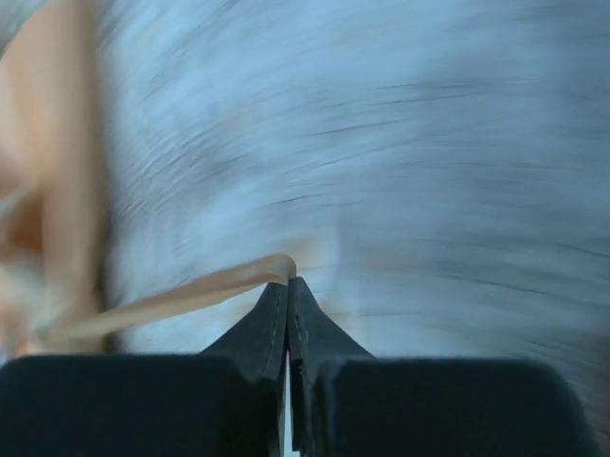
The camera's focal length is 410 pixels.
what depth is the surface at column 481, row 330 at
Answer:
That's 16.2 centimetres.
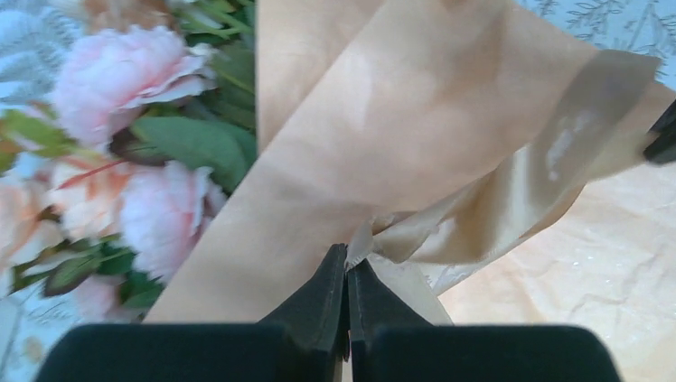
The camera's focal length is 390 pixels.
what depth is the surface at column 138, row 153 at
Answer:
That's 18.6 centimetres.
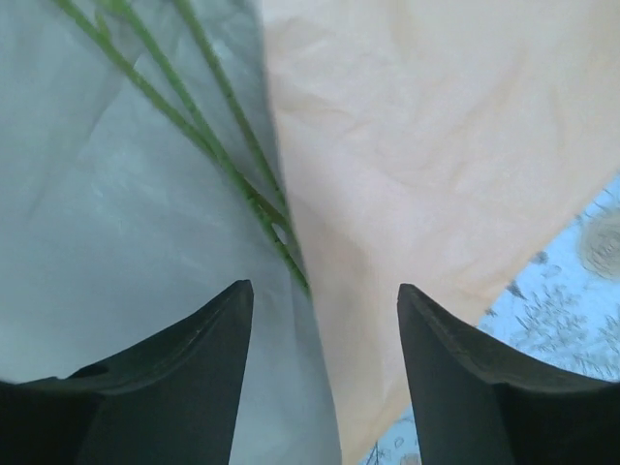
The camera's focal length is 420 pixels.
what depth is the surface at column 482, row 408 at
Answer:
That's 6.5 centimetres.
